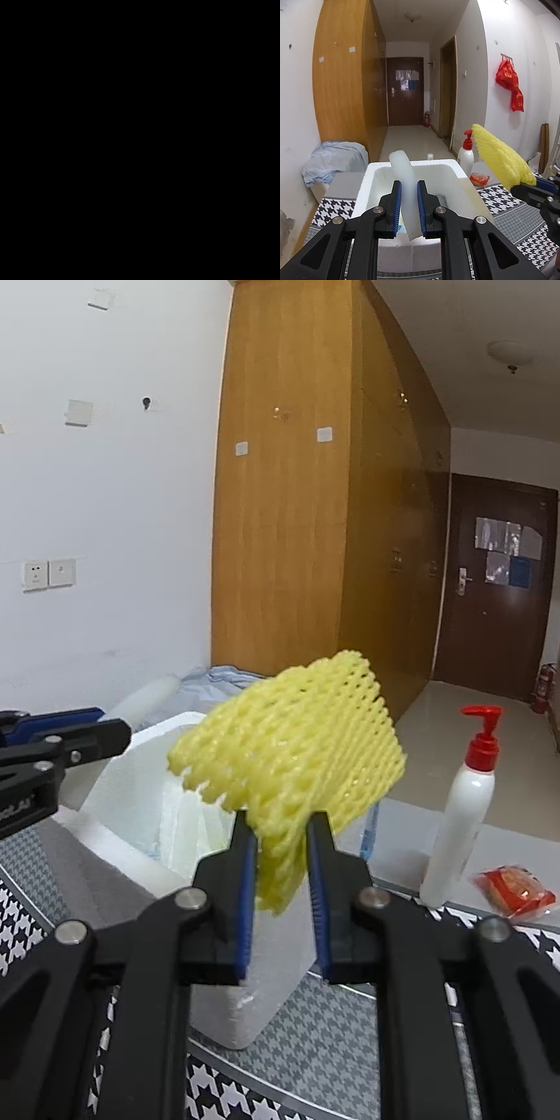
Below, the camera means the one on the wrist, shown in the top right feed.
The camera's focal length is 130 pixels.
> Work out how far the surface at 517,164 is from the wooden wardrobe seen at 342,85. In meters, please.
1.399 m.
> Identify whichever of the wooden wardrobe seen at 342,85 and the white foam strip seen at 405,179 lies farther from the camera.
The wooden wardrobe.
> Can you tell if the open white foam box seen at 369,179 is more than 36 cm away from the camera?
No.
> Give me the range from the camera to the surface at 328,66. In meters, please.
0.952 m.
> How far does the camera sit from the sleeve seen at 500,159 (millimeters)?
112 mm.
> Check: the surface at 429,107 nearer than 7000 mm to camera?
Yes.
